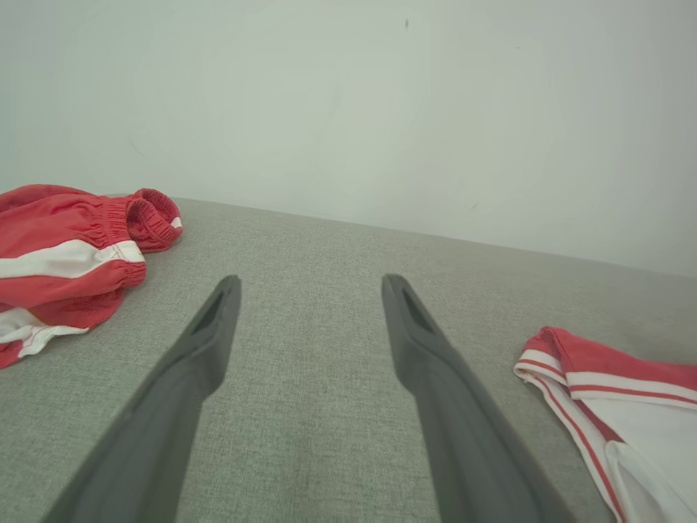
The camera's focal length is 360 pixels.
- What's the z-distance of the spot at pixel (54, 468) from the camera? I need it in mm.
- 148 millimetres
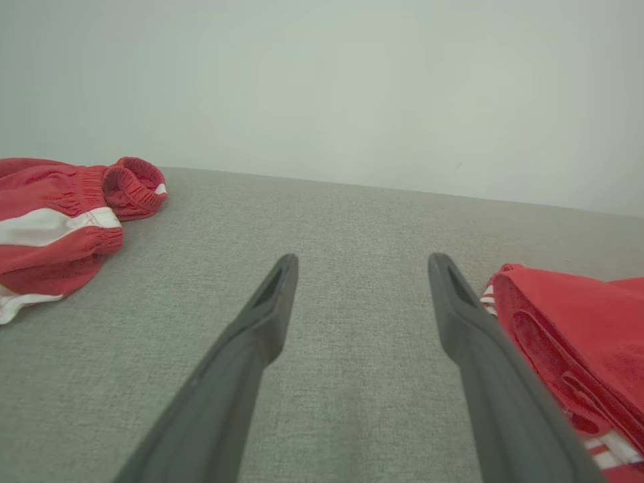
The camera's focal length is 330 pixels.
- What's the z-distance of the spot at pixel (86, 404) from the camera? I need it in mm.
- 176 millimetres
